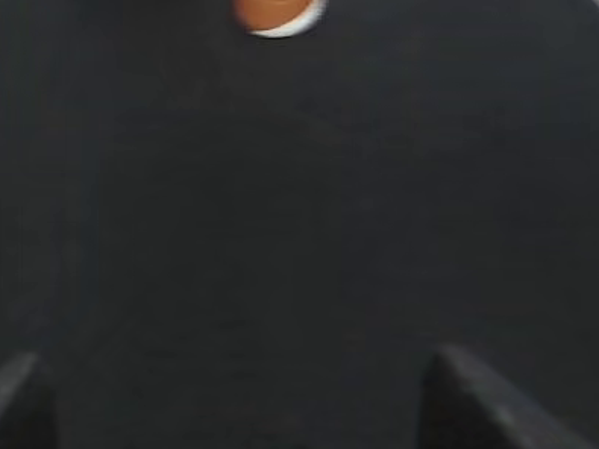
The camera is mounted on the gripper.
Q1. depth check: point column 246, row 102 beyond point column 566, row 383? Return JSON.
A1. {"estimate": true}

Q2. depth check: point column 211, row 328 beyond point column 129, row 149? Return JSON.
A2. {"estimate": false}

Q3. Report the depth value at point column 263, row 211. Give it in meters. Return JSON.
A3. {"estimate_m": 0.336}

